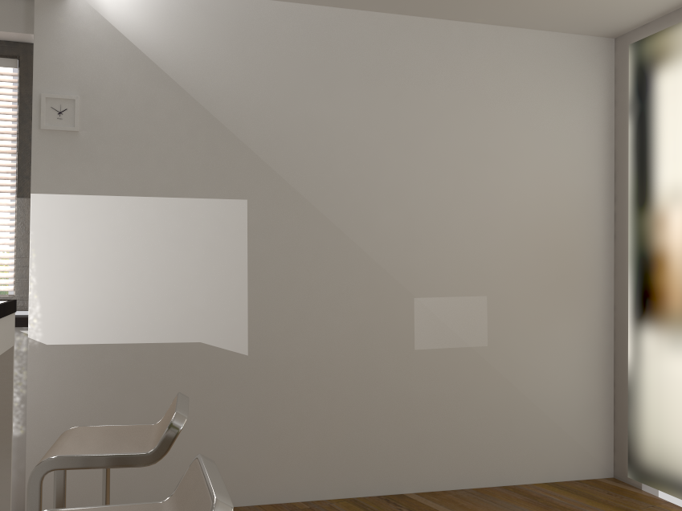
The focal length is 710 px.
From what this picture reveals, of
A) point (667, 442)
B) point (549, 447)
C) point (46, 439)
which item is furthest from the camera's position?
point (549, 447)

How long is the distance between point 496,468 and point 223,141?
97.4 inches

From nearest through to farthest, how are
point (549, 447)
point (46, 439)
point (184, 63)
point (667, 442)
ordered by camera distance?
point (46, 439) < point (184, 63) < point (667, 442) < point (549, 447)

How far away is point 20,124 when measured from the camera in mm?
3764

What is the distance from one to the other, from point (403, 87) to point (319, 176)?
731mm

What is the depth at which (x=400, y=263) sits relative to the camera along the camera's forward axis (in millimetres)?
4099

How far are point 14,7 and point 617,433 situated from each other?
13.9 feet

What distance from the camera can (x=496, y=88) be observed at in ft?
14.1

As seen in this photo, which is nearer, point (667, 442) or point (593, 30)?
point (667, 442)

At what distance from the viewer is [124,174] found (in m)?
3.66

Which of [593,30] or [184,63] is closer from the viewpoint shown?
[184,63]

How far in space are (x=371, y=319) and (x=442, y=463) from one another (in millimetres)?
951

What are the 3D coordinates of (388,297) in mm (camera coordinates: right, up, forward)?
(270, -241, 4074)

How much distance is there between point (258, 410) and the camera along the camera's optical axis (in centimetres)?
385

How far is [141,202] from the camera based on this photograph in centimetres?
368

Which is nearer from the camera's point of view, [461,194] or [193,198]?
[193,198]

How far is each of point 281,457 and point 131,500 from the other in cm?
81

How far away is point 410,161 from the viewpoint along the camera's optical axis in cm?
413

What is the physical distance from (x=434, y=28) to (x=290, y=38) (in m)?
0.88

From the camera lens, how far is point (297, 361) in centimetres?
391

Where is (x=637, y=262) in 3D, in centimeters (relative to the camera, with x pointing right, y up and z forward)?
(176, -4, 429)

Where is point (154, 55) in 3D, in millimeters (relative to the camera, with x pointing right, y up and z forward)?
(-979, 1049, 3715)

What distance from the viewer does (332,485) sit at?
3.96 m
